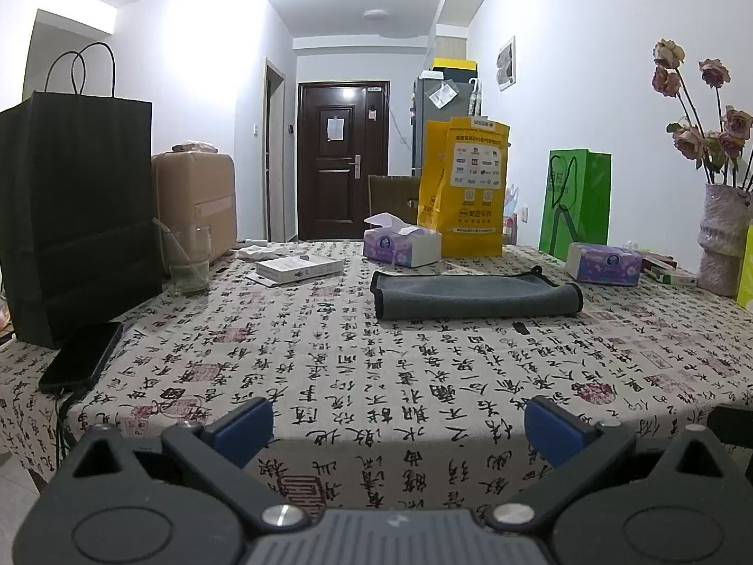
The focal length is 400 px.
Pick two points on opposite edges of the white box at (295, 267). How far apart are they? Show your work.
Physical span: about 14.6 cm
Endpoints: (259, 275), (338, 260)
Apparent span = sqrt((338 - 259)^2 + (275 - 260)^2) = 80 px
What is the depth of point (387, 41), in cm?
418.2
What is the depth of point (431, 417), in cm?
30.4
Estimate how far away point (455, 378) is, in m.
0.365
